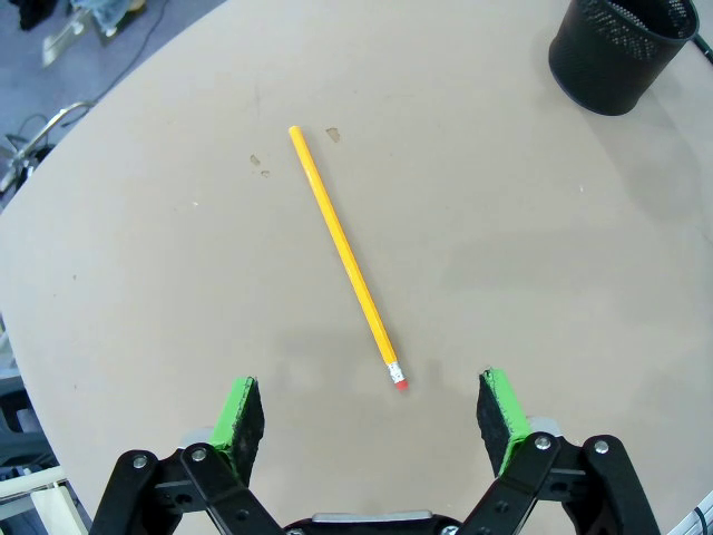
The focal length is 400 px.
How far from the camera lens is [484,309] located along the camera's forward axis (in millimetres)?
234

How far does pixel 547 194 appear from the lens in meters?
0.236

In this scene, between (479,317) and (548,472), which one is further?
(479,317)

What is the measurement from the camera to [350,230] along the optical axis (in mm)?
251

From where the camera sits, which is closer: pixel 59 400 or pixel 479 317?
pixel 479 317

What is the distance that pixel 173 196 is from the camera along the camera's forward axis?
27.4cm

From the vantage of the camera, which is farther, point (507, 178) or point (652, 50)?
point (507, 178)

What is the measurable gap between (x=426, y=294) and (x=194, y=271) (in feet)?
0.513

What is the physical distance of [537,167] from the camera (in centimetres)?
23.8

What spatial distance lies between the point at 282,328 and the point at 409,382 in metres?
0.086

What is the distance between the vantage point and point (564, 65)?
0.227 m

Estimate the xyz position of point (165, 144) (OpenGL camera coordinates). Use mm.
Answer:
(-149, 101, -281)

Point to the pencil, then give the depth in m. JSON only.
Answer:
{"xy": [347, 260], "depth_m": 0.245}

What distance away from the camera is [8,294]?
29.7 centimetres

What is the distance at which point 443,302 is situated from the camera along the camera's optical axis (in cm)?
23.8

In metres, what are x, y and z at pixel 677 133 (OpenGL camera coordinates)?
(0.245, 0.107, -0.225)

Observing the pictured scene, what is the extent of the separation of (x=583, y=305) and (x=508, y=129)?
12.4cm

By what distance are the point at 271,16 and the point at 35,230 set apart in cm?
29.2
